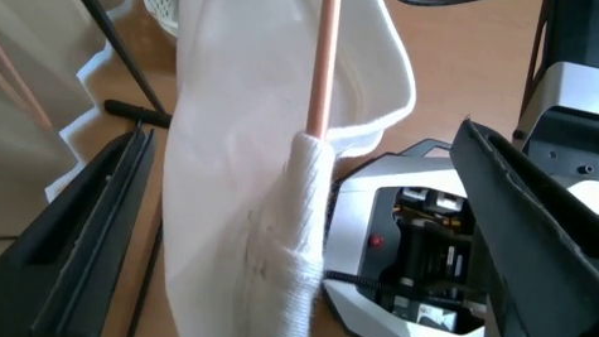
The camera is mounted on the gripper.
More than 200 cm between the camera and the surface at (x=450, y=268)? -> no
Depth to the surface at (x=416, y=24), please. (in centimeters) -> 141.8 cm
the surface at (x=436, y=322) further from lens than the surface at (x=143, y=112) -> no
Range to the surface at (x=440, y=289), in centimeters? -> 104.2 cm
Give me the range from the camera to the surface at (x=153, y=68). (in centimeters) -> 129.0 cm
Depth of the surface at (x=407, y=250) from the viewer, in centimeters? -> 108.5 cm
